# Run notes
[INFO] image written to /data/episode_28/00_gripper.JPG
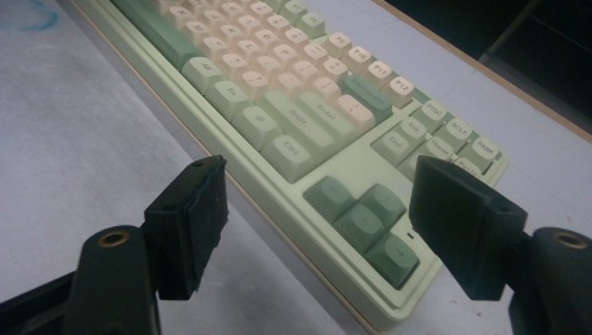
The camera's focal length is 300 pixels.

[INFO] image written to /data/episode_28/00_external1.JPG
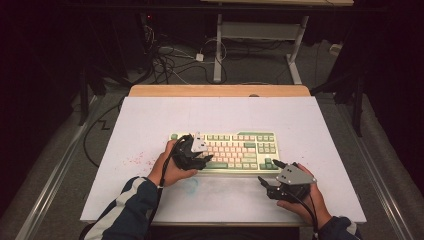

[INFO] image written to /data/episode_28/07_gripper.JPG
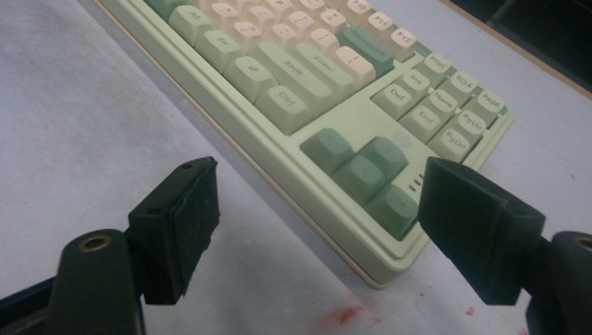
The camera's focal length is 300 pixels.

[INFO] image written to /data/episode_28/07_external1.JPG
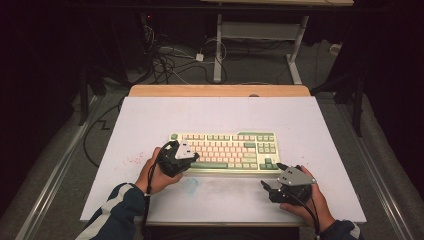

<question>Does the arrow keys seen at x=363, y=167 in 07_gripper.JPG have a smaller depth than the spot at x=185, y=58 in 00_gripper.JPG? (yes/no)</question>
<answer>Yes.</answer>
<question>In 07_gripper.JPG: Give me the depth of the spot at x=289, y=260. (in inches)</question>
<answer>Approx. 5.0 inches.</answer>
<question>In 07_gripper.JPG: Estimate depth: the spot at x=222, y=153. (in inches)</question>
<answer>Approx. 5.8 inches.</answer>
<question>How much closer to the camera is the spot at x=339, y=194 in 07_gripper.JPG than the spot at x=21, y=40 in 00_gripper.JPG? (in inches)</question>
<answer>2.1 inches.</answer>
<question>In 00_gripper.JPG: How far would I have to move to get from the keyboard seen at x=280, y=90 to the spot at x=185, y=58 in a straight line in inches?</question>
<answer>Approx. 2.2 inches.</answer>
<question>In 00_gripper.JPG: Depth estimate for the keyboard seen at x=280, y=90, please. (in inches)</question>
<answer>Approx. 7.1 inches.</answer>
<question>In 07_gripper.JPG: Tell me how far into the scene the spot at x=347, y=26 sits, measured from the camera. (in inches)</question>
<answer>Approx. 7.6 inches.</answer>
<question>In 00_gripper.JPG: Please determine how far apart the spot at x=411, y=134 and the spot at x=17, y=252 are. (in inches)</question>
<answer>Approx. 7.5 inches.</answer>
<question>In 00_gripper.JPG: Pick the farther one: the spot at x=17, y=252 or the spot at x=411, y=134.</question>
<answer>The spot at x=411, y=134.</answer>
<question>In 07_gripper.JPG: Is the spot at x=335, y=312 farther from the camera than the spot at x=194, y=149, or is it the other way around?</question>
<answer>The spot at x=194, y=149.</answer>
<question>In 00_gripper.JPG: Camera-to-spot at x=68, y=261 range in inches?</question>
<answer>Approx. 4.6 inches.</answer>
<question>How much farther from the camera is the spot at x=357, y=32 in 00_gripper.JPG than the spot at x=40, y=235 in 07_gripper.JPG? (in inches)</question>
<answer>9.0 inches.</answer>
